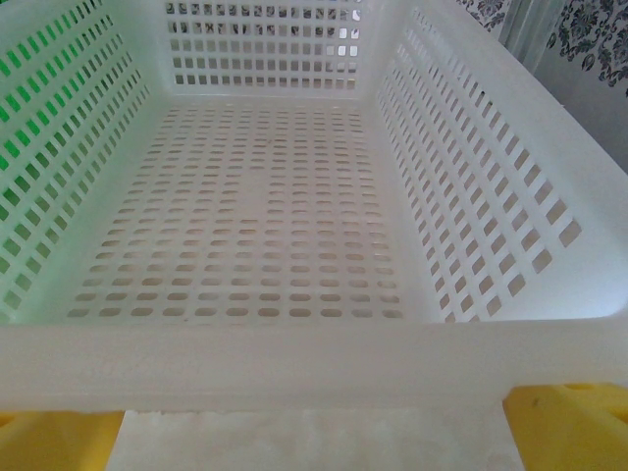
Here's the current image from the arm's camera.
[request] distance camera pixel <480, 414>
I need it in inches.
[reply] 6.7 in.
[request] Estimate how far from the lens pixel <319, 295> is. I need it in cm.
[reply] 20.1 cm.
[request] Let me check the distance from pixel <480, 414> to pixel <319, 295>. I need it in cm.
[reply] 9.2 cm.
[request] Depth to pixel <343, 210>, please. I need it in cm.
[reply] 25.1 cm.
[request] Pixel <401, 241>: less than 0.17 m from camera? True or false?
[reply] False.
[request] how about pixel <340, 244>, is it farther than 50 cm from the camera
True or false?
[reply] False.
